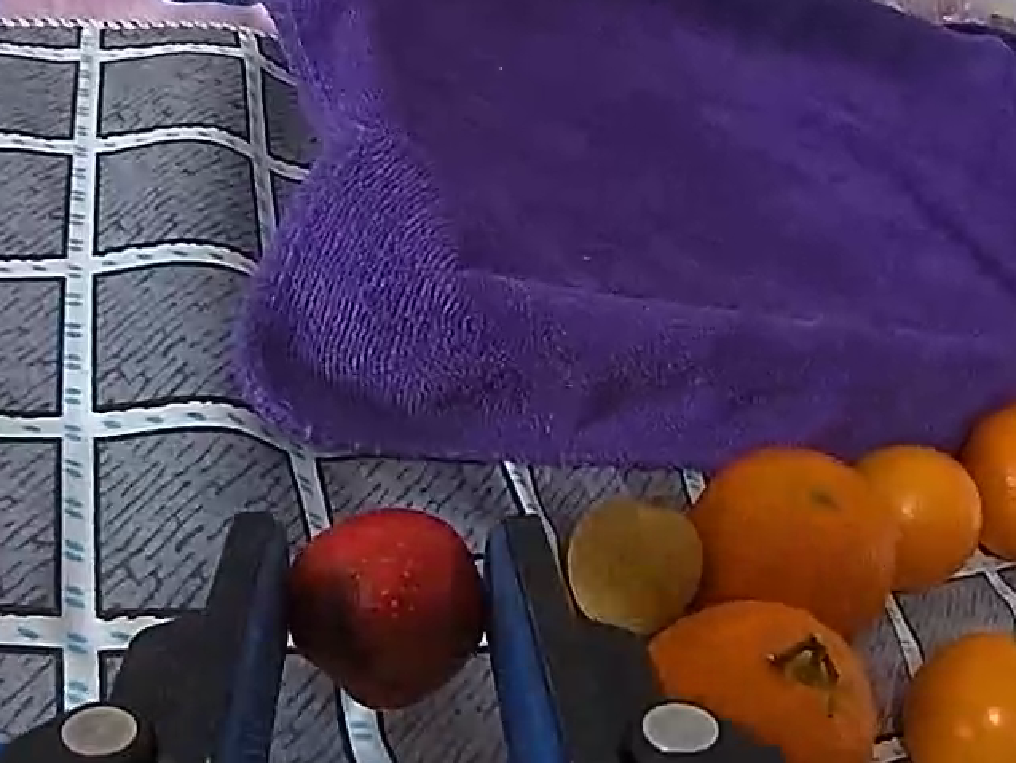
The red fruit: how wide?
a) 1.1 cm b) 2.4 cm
b
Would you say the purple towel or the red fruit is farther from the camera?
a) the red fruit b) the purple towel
b
